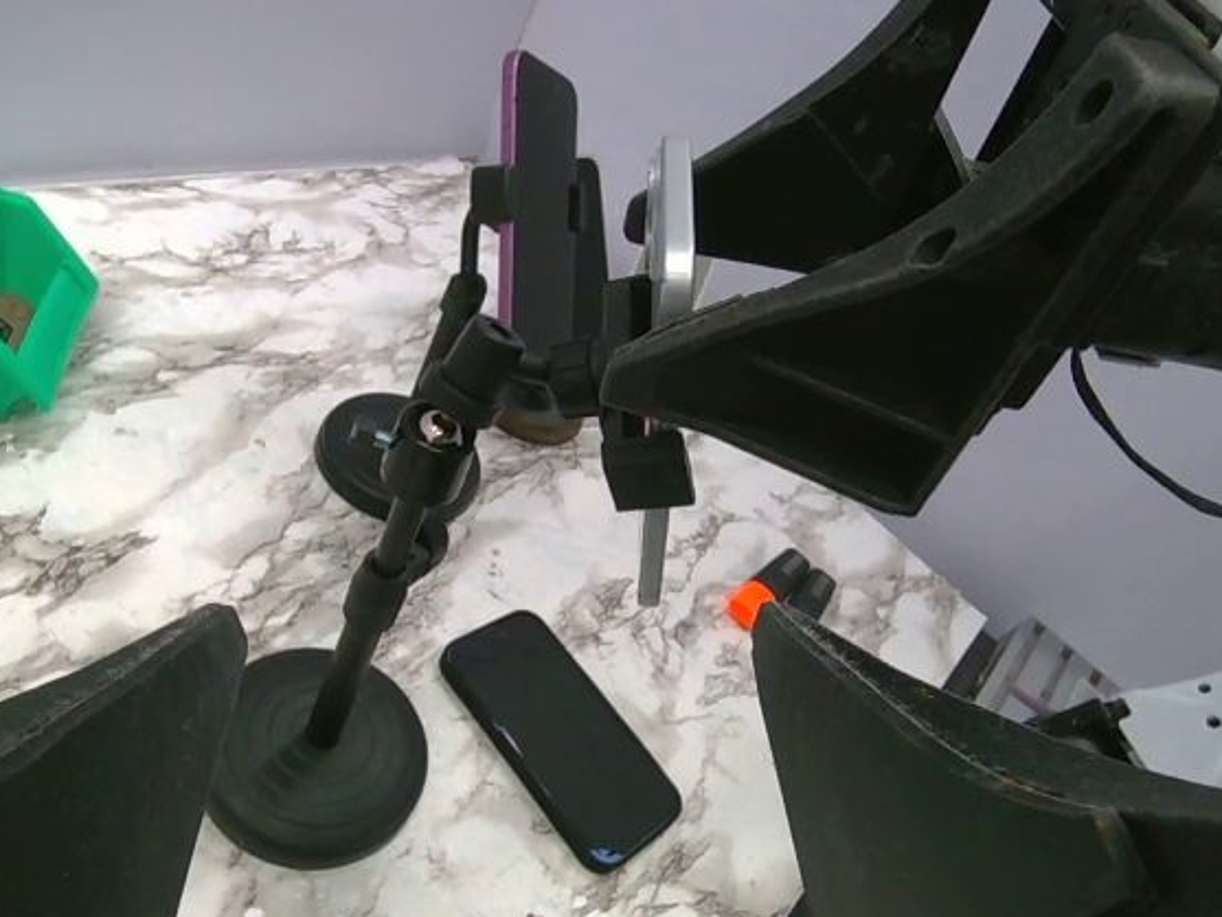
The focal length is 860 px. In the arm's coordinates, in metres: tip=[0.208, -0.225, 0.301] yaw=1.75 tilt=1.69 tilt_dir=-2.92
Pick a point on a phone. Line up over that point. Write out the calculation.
Phone: pixel (584, 766)
Going straight down, the gripper lands: below the picture
Error right in the picture ≈ 0.144 m
Error up in the picture ≈ 0.153 m
Picture right, in the arm's axes = (cos(yaw), sin(yaw)) = (cos(1.75), sin(1.75)) = (-0.178, 0.984)
Picture up, in the arm's axes = (-sin(yaw), cos(yaw)) = (-0.984, -0.178)
Move = error right × picture right + error up × picture up = 0.144 × (-0.178, 0.984) + 0.153 × (-0.984, -0.178) = (-0.176, 0.114) m
Goal = tip + move = (0.208, -0.225) + (-0.176, 0.114) = (0.032, -0.111) m
Distance to move = √((-0.176)² + 0.114²) = 0.210 m
Already lined up (within 0.02 m)? 0.210 ≥ 0.02, so no
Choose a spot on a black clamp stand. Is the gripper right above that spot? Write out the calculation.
Black clamp stand: pixel (321, 773)
Going straight down, the gripper lands: below the picture
Error right in the picture ≈ 0.005 m
Error up in the picture ≈ 0.115 m
Picture right, in the arm's axes = (cos(yaw), sin(yaw)) = (cos(1.75), sin(1.75)) = (-0.178, 0.984)
Picture up, in the arm's axes = (-sin(yaw), cos(yaw)) = (-0.984, -0.178)
Move = error right × picture right + error up × picture up = 0.005 × (-0.178, 0.984) + 0.115 × (-0.984, -0.178) = (-0.114, -0.016) m
Goal = tip + move = (0.208, -0.225) + (-0.114, -0.016) = (0.094, -0.241) m
Distance to move = √((-0.114)² + (-0.016)²) = 0.115 m
Lined up (within 0.02 m)? 0.115 ≥ 0.02, so no
